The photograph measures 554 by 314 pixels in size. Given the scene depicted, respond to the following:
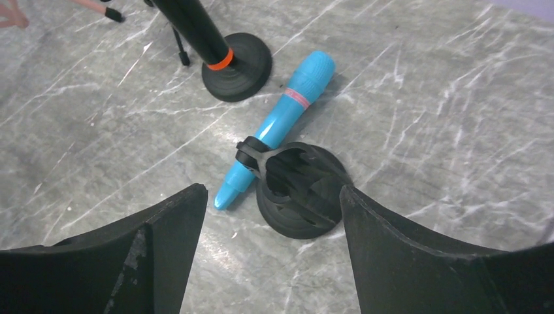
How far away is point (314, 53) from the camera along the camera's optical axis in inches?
13.92

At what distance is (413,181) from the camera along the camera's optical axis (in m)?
0.32

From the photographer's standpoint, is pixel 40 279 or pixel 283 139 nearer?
pixel 40 279

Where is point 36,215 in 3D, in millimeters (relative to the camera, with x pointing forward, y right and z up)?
(462, -405, -98)

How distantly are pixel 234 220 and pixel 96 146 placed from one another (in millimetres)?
283

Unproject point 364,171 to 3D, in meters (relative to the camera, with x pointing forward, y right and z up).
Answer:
(0.339, 0.099, -0.019)

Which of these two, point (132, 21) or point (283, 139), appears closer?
point (283, 139)

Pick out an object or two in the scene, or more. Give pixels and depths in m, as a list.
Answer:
- blue microphone [282, 122]: 0.349 m

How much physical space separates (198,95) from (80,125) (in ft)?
0.76

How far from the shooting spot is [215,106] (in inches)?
16.61

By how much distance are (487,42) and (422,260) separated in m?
0.39

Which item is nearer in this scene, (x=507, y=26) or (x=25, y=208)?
(x=507, y=26)

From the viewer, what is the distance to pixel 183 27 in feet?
0.86

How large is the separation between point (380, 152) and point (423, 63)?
12.8 centimetres

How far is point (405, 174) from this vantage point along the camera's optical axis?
0.33m

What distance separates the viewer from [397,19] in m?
0.38

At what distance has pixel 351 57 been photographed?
0.38 metres

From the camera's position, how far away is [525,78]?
318 mm
